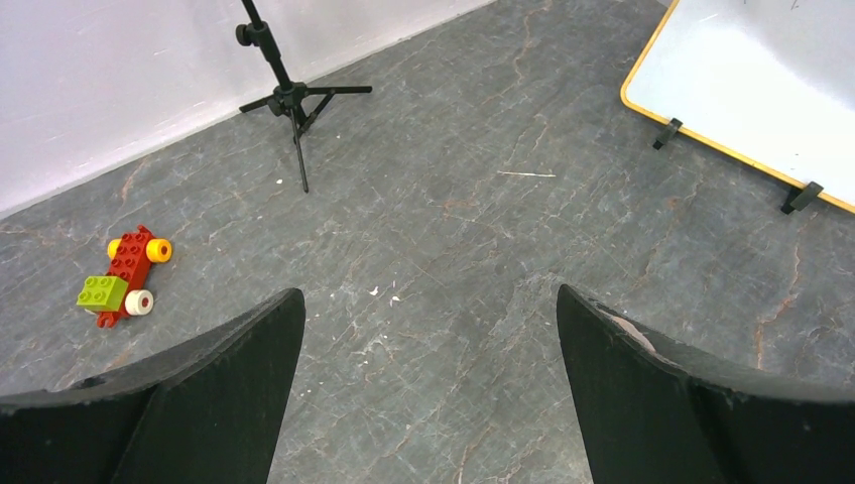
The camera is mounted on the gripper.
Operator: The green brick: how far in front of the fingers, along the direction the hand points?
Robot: That'd be 167 millimeters.
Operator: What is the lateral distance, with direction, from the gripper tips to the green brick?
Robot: 334 millimeters to the left.
